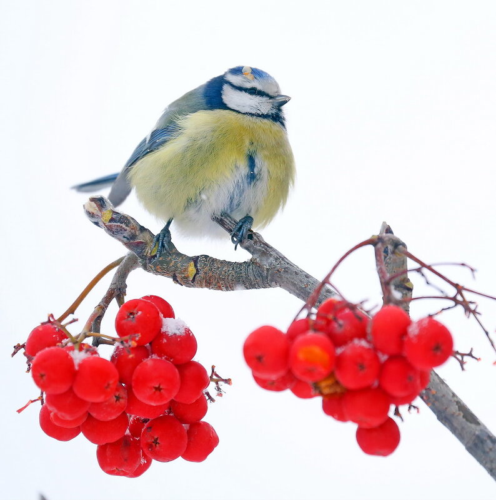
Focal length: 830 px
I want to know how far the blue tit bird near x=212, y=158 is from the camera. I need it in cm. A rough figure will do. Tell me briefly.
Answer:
Maybe 35 cm.
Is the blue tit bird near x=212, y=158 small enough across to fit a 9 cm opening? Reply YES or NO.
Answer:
YES
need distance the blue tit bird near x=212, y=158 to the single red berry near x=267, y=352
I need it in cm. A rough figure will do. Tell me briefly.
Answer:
17 cm
